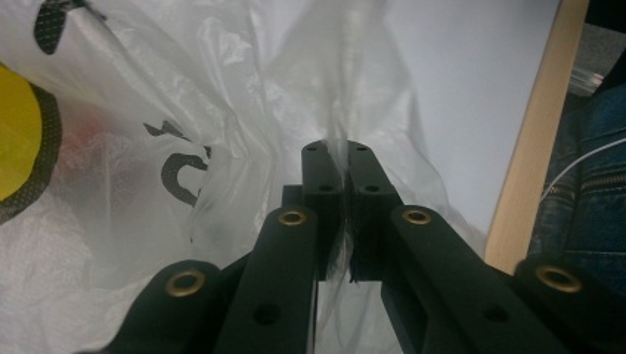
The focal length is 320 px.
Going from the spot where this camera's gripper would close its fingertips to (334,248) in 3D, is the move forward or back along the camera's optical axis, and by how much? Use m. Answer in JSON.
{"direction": "back", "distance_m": 0.025}

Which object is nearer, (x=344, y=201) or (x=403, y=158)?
(x=344, y=201)

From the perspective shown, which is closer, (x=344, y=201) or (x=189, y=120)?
(x=344, y=201)

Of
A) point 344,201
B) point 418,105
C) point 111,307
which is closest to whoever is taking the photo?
point 344,201

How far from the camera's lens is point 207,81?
19.9 cm

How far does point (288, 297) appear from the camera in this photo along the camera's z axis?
5.5cm

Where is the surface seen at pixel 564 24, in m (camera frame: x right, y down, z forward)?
(0.251, -0.153, 0.317)

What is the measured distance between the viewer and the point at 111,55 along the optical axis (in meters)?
0.19

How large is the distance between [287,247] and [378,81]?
0.21m

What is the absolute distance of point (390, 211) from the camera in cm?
8.4

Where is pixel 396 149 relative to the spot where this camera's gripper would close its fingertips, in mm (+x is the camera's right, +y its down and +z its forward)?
(49, -21, 114)

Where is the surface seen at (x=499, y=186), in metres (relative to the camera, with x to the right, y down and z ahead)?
(0.134, 0.007, 0.229)

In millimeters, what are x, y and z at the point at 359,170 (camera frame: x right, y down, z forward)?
(14, -2, 96)

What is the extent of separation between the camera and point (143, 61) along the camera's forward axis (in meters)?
0.19

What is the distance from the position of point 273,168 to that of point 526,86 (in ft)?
0.77

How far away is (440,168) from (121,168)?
0.695 feet

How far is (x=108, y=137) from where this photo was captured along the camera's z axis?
0.20m

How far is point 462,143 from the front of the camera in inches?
9.53

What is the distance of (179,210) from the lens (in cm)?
19.1

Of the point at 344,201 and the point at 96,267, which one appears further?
the point at 96,267

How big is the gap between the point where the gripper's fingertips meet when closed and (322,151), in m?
0.01

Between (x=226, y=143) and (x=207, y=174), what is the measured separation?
0.02 meters

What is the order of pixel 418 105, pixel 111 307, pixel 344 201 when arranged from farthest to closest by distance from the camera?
pixel 418 105 > pixel 111 307 > pixel 344 201

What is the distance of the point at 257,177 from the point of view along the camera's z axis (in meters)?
0.20

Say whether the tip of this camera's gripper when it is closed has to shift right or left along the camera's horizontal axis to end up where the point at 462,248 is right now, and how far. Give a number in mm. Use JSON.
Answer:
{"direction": "right", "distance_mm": 21}

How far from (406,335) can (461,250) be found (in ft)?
0.07

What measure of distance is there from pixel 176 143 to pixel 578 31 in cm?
38.5
